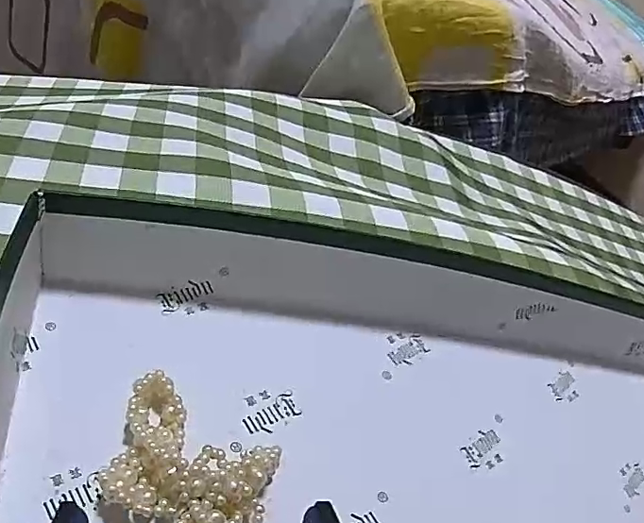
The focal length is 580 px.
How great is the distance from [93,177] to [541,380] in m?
0.19

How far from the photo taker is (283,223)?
6.82 inches

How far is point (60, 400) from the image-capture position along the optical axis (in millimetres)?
140

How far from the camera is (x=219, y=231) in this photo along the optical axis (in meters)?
0.17

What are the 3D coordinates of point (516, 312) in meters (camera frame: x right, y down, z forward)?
(0.073, 0.016, 0.209)

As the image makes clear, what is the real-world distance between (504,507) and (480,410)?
3.6cm

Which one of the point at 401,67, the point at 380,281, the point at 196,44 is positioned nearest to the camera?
the point at 380,281

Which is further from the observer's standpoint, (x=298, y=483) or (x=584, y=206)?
(x=584, y=206)

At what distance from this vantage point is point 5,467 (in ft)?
0.40

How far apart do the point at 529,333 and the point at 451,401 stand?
2.01 inches

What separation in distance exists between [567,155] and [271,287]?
0.93 metres

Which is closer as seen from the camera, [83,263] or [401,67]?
[83,263]

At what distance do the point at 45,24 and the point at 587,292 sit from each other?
1.863 feet

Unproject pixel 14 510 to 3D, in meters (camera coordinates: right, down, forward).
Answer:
(-0.071, 0.057, 0.114)

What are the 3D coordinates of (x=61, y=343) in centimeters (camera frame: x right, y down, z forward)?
(-7.4, 2.2, 15.3)

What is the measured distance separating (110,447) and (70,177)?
4.46 inches

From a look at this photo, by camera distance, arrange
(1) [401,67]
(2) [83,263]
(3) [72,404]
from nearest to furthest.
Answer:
(3) [72,404] < (2) [83,263] < (1) [401,67]

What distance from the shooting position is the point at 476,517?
0.16 m

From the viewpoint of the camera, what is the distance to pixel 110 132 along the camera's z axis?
0.23 m

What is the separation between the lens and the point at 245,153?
257 millimetres

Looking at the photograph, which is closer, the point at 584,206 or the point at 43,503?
the point at 43,503

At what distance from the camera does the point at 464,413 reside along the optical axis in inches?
7.29

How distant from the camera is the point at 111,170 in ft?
0.70
